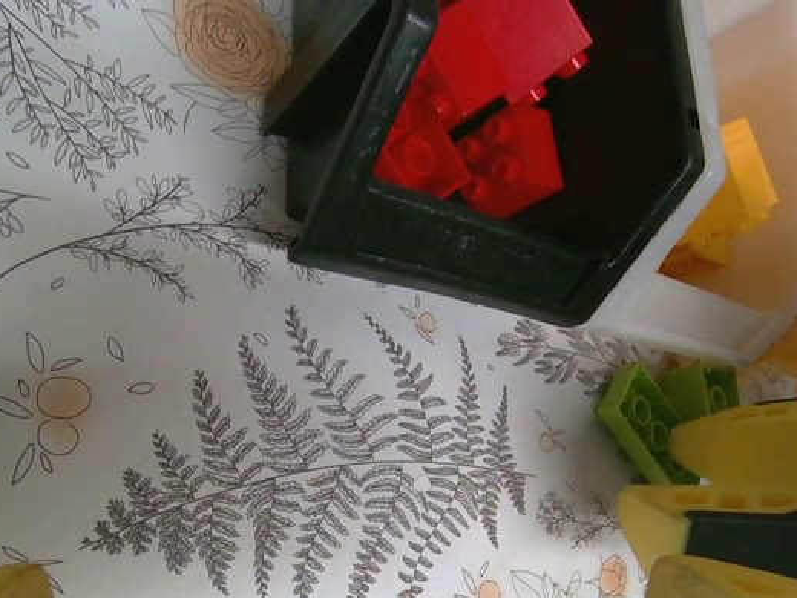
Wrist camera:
Would shoving the green lego at x=636, y=413 rightward bring it closer to the middle of the picture?
Options: no | yes
no

If a robot that mixes up left and right were told to grab the one on the right in this view, which of the red lego at x=511, y=154 or the green lego at x=636, y=413 would it grab?
Options: the green lego | the red lego
the red lego

Starting a slow upward pan at the bottom of the picture, which would a viewer see before the other: the red lego at x=511, y=154 or the green lego at x=636, y=413?
Options: the red lego | the green lego
the green lego

